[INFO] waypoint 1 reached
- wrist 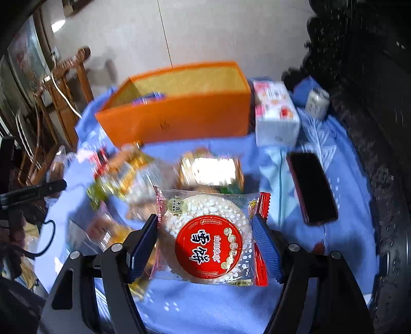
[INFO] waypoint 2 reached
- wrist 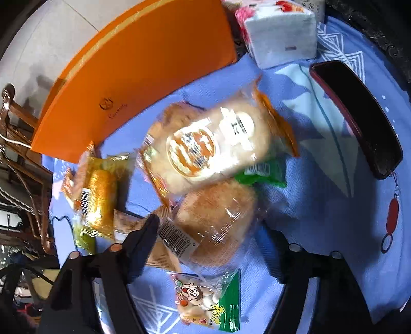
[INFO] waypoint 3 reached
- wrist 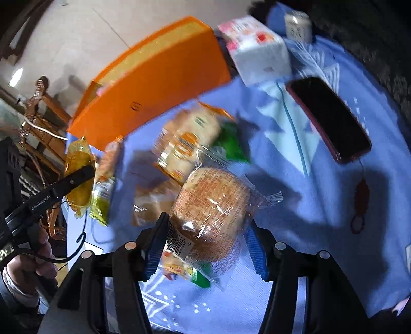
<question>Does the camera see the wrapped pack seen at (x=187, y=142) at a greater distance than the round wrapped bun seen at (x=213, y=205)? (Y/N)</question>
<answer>Y</answer>
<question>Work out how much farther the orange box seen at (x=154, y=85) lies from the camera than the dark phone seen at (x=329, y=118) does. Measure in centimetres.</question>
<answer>6.1 cm</answer>
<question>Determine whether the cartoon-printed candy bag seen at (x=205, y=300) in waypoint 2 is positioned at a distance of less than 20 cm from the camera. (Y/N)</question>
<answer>Y</answer>
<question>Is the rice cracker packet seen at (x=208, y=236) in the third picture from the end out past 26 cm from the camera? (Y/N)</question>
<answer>N</answer>
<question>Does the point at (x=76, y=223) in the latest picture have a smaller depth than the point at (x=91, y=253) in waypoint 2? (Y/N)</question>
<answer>N</answer>
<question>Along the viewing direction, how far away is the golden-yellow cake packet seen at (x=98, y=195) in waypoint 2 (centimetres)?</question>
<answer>15.5 cm</answer>
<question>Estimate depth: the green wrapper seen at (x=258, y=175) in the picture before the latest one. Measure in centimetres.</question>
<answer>9.9 cm</answer>
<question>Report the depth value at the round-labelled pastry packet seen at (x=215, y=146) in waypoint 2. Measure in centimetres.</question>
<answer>8.5 cm</answer>
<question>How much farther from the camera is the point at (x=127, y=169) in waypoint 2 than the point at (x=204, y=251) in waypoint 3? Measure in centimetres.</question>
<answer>8.8 cm</answer>
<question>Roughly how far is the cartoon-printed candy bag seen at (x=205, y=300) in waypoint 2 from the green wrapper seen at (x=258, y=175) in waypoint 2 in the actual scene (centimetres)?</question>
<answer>12.2 cm</answer>
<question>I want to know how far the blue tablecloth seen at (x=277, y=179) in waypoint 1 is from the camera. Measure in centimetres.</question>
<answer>27.1 cm</answer>
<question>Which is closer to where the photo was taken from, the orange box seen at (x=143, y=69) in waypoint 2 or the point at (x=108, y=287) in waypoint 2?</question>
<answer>the point at (x=108, y=287) in waypoint 2</answer>
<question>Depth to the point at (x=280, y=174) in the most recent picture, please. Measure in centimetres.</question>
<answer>17.2 cm</answer>
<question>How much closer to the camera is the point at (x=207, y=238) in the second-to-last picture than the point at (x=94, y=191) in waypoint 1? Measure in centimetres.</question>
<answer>18.6 cm</answer>
